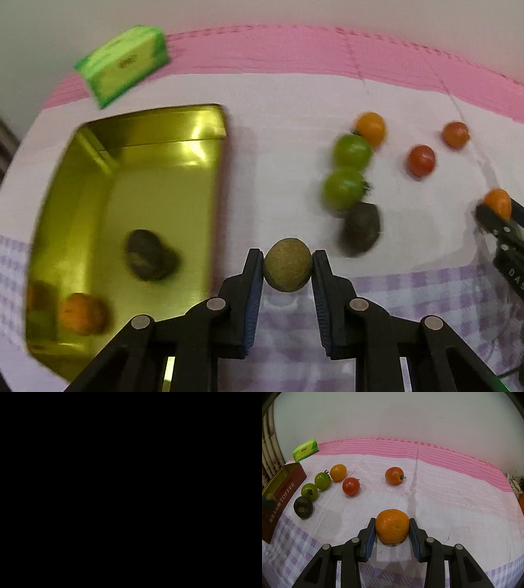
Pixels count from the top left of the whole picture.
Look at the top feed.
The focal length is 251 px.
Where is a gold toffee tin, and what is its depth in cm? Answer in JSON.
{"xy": [199, 197], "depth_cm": 20.7}
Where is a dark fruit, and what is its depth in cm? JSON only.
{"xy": [148, 256], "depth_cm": 15.5}
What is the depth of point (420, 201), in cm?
21.0
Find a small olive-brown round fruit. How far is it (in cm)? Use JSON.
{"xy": [288, 269], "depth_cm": 11.0}
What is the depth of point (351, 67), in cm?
30.8
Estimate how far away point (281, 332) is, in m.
0.16
